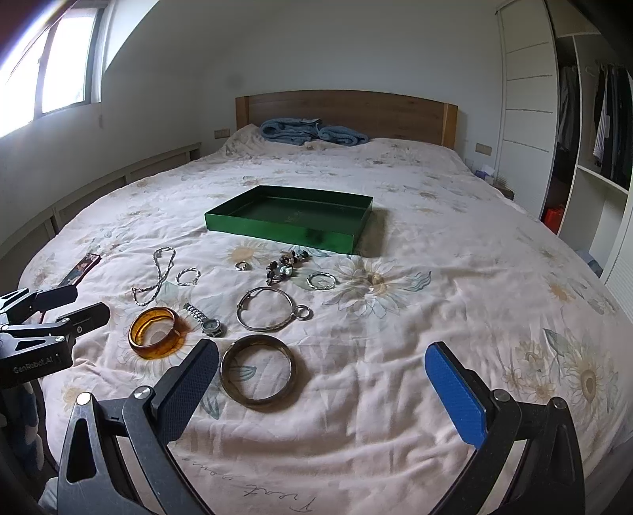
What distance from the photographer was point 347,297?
30.1 centimetres

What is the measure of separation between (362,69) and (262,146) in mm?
1061

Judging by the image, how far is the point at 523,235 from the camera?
47.9 cm

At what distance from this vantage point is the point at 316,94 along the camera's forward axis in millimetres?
1590

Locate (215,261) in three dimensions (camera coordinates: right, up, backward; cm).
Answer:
(-17.0, 1.4, -36.2)

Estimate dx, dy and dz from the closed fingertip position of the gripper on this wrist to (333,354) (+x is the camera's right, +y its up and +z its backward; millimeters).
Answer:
(10, -46, -102)

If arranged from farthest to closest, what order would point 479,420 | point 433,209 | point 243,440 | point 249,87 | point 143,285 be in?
point 249,87 > point 433,209 > point 143,285 > point 243,440 > point 479,420

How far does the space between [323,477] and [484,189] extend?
1174 millimetres

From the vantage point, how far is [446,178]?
95.6 centimetres

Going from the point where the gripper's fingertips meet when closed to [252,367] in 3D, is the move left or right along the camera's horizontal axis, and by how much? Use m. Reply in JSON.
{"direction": "left", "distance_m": 0.068}

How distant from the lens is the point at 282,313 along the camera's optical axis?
279 mm

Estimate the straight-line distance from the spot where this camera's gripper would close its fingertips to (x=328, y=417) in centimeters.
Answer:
10.1

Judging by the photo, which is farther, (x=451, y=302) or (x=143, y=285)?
(x=143, y=285)

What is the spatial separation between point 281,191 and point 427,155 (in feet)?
3.969

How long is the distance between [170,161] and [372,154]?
1629 mm

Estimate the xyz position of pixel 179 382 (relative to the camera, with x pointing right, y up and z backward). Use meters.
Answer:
(-0.049, -0.039, -0.067)

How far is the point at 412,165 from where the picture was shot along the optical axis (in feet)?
3.744

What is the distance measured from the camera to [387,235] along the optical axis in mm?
435

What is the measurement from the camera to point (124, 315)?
0.838 ft

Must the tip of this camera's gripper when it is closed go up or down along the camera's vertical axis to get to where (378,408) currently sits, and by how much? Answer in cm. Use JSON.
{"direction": "down", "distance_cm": 8.3}

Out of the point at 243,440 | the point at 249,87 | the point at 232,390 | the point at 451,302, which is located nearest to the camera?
the point at 243,440

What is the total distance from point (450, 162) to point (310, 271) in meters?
1.402

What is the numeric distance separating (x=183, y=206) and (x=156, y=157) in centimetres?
144.6

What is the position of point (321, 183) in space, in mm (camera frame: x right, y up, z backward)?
(-2, 272, -738)

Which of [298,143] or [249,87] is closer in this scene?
[298,143]

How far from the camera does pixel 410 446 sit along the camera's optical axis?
0.500 feet

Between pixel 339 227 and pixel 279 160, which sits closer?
pixel 339 227
